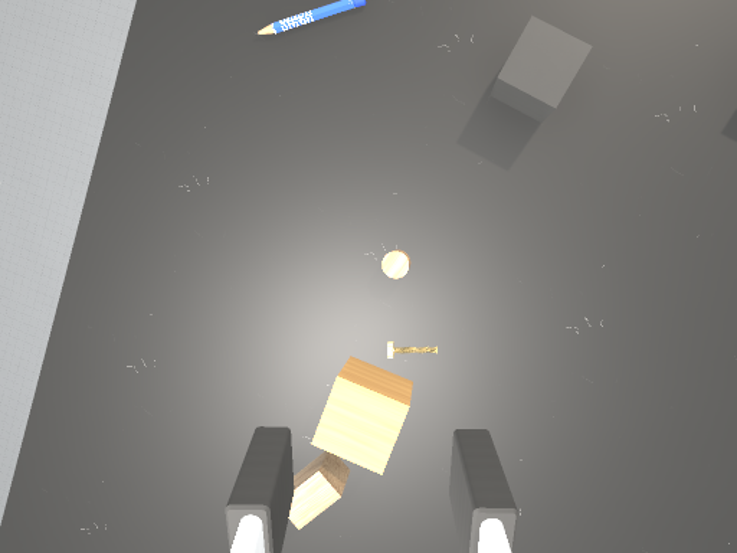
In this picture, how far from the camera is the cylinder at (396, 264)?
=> about 15.1 in
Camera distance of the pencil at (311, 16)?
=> about 15.3 in
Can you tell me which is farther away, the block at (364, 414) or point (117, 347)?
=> point (117, 347)
